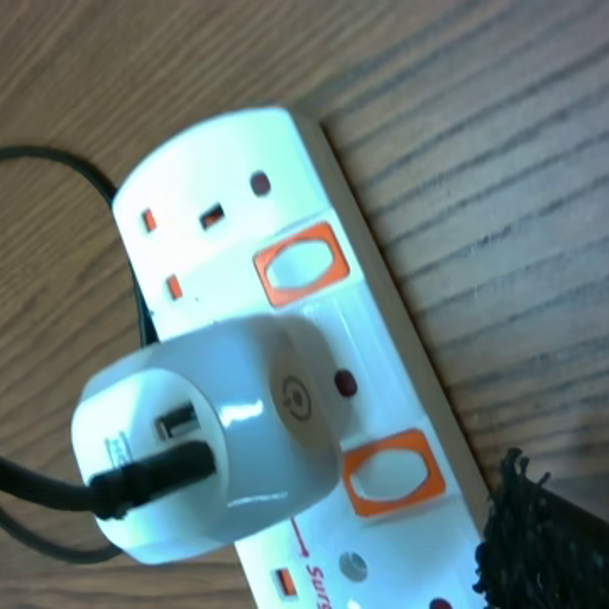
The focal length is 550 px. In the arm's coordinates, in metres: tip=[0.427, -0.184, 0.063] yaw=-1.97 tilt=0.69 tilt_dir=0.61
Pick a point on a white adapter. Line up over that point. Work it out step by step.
White adapter: pixel (217, 388)
Going straight down, the gripper lands at: (280, 470)
Offset right in the image ≈ -0.013 m
Offset up in the image ≈ 0.015 m
Image right, in the arm's axes = (cos(yaw), sin(yaw)) = (cos(-1.97), sin(-1.97)) = (-0.389, -0.921)
Image up, in the arm's axes = (-sin(yaw), cos(yaw)) = (0.921, -0.389)
Move = offset right * image right + offset up * image up = -0.013 * (-0.389, -0.921) + 0.015 * (0.921, -0.389) = (0.019, 0.006) m
Target = tip + move = (0.427, -0.184) + (0.019, 0.006) = (0.446, -0.178) m
Distance to move = sqrt(0.019^2 + 0.006^2) = 0.01992 m
Already lined up (within 0.02 m)? 0.01992 < 0.02, so yes
